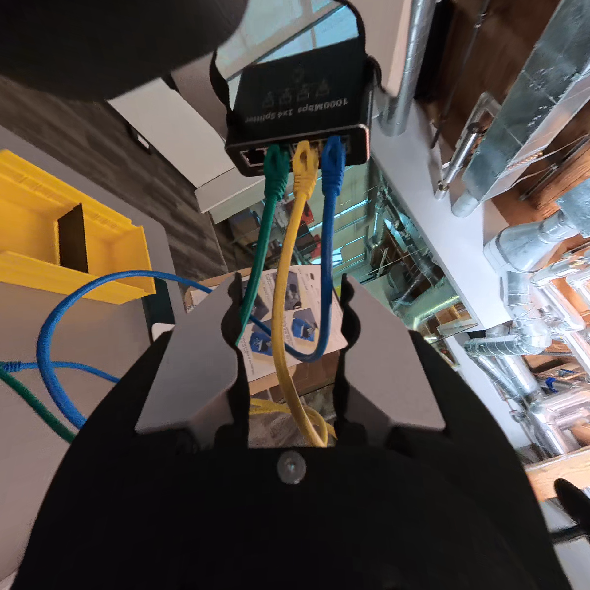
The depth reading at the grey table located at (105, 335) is fifty-six centimetres.
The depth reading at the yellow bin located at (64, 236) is fifty-four centimetres.
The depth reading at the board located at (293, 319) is sixty-nine centimetres.
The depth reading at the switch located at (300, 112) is fourteen centimetres.
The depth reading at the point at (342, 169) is thirteen centimetres.
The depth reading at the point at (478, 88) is two hundred sixty-one centimetres.
